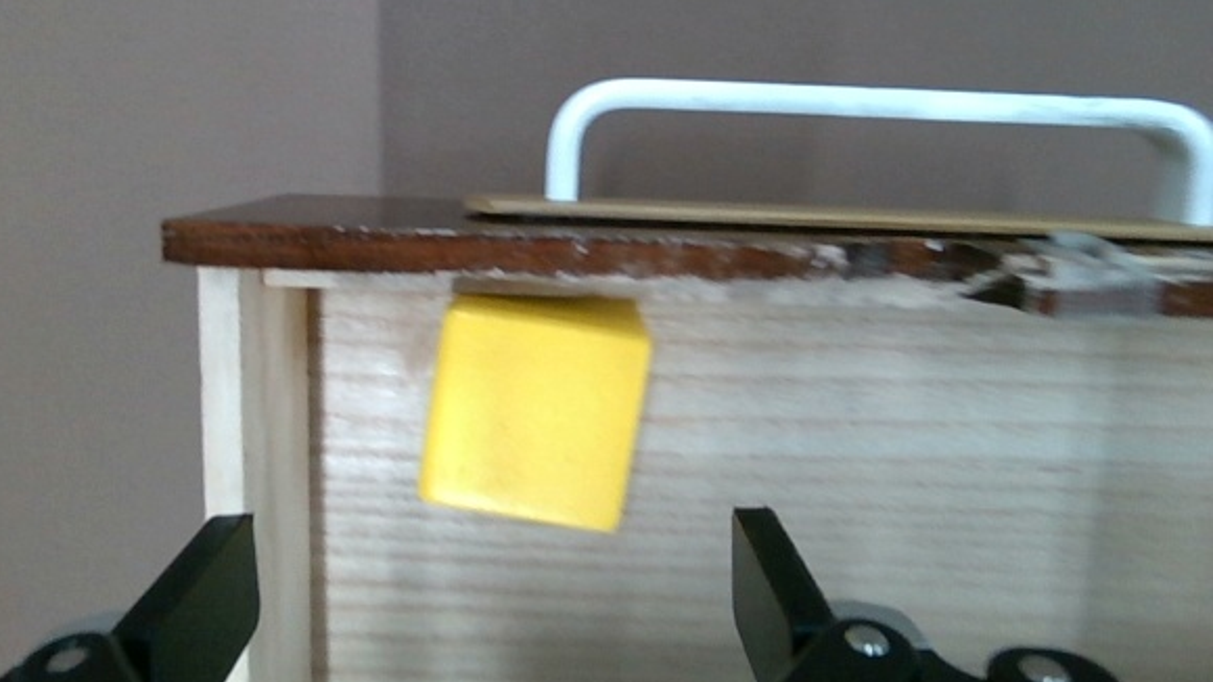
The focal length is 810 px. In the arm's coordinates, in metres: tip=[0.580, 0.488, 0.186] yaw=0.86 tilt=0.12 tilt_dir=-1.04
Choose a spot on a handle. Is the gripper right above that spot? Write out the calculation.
Handle: pixel (1182, 132)
Spot straight below the gripper: (503, 475)
Offset right in the picture ≈ 0.157 m
Offset up in the picture ≈ 0.075 m
Picture right, in the arm's axes = (cos(yaw), sin(yaw)) = (cos(0.86), sin(0.86)) = (0.652, 0.758)
Picture up, in the arm's axes = (-sin(yaw), cos(yaw)) = (-0.758, 0.652)
Move = offset right × picture right + offset up × picture up = 0.157 × (0.652, 0.758) + 0.075 × (-0.758, 0.652) = (0.046, 0.168) m
Goal = tip + move = (0.580, 0.488) + (0.046, 0.168) = (0.626, 0.656) m
Distance to move = √(0.046² + 0.168²) = 0.174 m
Lined up (within 0.02 m)? 0.174 ≥ 0.02, so no
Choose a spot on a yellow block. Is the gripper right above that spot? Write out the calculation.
Yellow block: pixel (540, 375)
Spot straight below the gripper: (503, 475)
Offset right in the picture ≈ 0.009 m
Offset up in the picture ≈ 0.023 m
Picture right, in the arm's axes = (cos(yaw), sin(yaw)) = (cos(0.86), sin(0.86)) = (0.652, 0.758)
Picture up, in the arm's axes = (-sin(yaw), cos(yaw)) = (-0.758, 0.652)
Move = offset right × picture right + offset up × picture up = 0.009 × (0.652, 0.758) + 0.023 × (-0.758, 0.652) = (-0.012, 0.022) m
Goal = tip + move = (0.580, 0.488) + (-0.012, 0.022) = (0.568, 0.510) m
Distance to move = √((-0.012)² + 0.022²) = 0.025 m
Lined up (within 0.02 m)? 0.025 ≥ 0.02, so no
